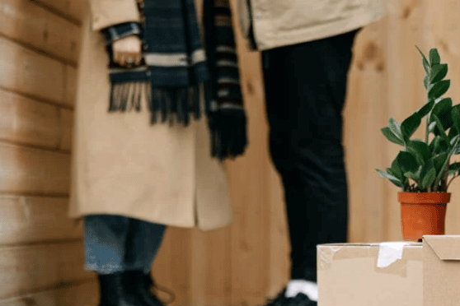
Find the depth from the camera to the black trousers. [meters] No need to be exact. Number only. 3.7
